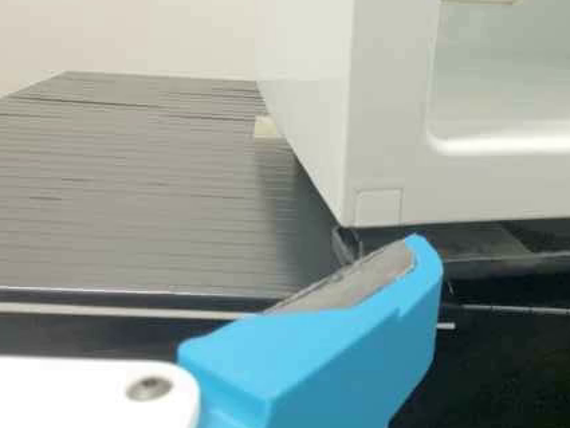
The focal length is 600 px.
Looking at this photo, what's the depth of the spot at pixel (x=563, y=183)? 25.4cm
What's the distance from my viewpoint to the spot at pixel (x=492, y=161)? 24.7cm
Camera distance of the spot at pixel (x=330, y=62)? 25.6cm
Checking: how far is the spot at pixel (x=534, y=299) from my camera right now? 26.9cm
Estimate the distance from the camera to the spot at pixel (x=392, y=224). 25.5cm
